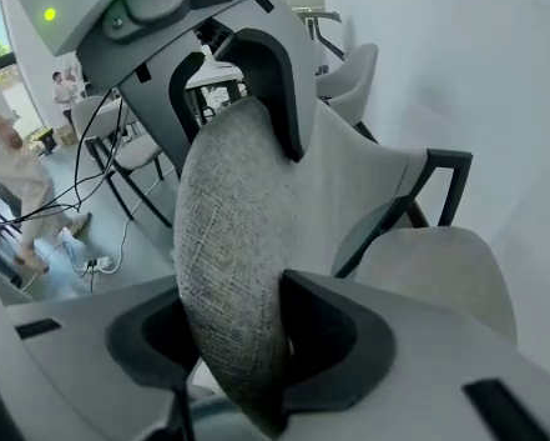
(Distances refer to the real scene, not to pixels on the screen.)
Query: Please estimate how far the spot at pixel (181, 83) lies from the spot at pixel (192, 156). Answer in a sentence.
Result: The spot at pixel (181, 83) and the spot at pixel (192, 156) are 0.054 m apart.
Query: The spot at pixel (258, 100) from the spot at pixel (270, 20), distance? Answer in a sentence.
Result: The spot at pixel (258, 100) and the spot at pixel (270, 20) are 0.056 m apart.
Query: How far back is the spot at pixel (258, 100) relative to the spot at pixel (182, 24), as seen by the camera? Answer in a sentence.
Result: Depth-wise, the spot at pixel (258, 100) exceeds the spot at pixel (182, 24) by 0.059 m.
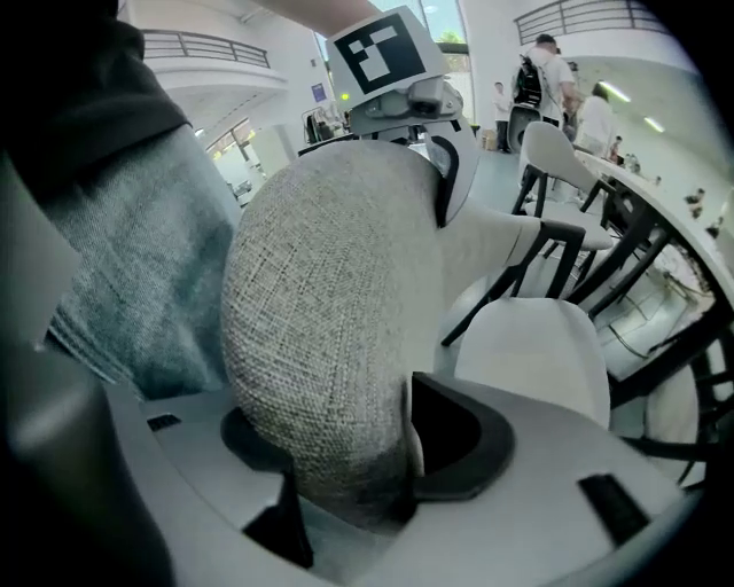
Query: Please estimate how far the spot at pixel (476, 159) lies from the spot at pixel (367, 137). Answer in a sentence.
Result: The spot at pixel (476, 159) and the spot at pixel (367, 137) are 0.104 m apart.
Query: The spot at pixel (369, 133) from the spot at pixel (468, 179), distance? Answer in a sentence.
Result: The spot at pixel (369, 133) and the spot at pixel (468, 179) are 0.102 m apart.
